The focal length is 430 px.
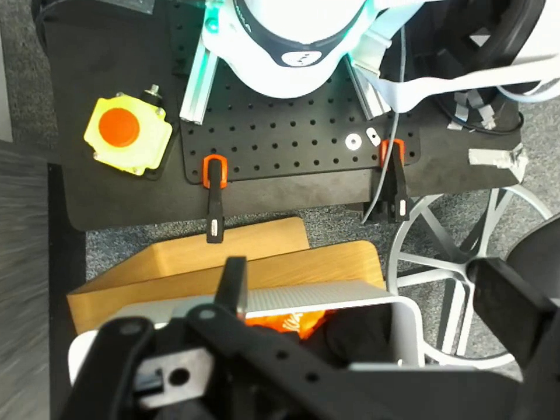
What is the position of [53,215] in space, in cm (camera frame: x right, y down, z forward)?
(-54.4, 1.3, 103.2)

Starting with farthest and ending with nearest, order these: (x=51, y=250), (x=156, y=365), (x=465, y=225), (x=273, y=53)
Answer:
(x=465, y=225), (x=51, y=250), (x=273, y=53), (x=156, y=365)

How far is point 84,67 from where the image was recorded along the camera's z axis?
20.56 inches

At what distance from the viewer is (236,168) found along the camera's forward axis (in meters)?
0.536

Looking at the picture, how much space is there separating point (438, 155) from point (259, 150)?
0.240 meters

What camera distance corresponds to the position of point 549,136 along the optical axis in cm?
138.3

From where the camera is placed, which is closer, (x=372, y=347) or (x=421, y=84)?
(x=421, y=84)

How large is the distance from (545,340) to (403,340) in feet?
1.479

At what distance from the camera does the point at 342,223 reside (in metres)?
1.317

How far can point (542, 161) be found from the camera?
138.1 cm

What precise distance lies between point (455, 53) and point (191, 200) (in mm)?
381

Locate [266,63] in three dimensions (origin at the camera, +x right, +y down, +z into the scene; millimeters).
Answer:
(-13, -143, 417)

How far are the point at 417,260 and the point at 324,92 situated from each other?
2.233ft

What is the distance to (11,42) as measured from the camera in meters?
1.244

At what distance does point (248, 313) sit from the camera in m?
0.460

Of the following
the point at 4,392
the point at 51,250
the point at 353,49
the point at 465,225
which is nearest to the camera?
the point at 353,49

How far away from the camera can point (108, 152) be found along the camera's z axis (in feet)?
1.592

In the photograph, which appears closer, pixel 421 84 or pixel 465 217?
pixel 421 84

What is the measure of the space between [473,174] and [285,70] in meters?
0.313

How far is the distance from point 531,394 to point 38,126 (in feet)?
4.691

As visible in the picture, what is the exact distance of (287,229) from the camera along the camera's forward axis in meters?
1.243

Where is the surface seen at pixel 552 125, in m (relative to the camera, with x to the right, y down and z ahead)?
(0.883, -0.275, 1.384)

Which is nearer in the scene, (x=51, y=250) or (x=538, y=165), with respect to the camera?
(x=51, y=250)
